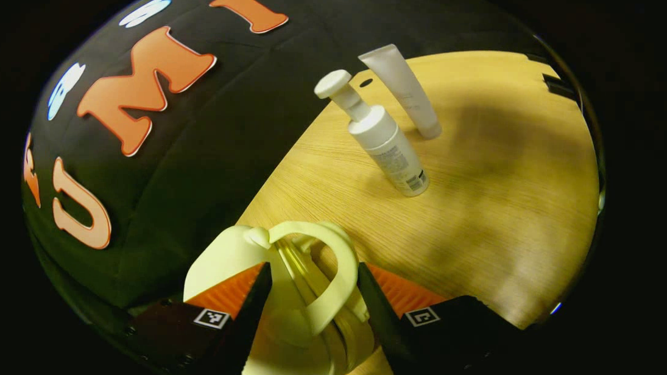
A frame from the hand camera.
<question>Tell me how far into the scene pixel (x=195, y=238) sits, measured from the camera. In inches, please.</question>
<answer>20.1 in, roughly.</answer>
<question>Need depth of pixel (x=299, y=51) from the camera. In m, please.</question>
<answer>That's 0.473 m.</answer>
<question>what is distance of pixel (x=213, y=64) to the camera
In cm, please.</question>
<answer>Maybe 37.3 cm.</answer>
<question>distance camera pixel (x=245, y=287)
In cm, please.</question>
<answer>It's about 10.1 cm away.</answer>
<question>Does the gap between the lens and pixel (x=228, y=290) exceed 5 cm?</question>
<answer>Yes.</answer>
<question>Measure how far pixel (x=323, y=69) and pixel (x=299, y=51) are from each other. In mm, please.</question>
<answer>Estimated: 111 mm.</answer>
